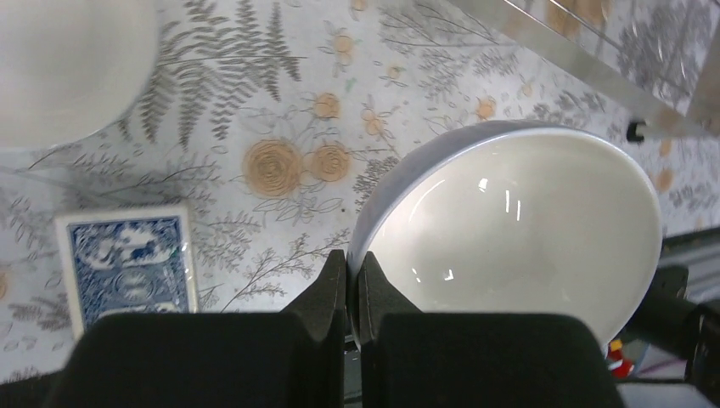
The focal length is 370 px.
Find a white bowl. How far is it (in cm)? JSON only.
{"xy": [509, 223], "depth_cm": 16.9}
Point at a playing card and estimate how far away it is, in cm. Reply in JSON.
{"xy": [126, 254], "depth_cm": 20.7}
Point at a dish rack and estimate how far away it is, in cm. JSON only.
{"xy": [636, 46], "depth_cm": 36.2}
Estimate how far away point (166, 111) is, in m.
0.218
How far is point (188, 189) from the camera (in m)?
0.230
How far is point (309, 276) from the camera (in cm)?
27.2
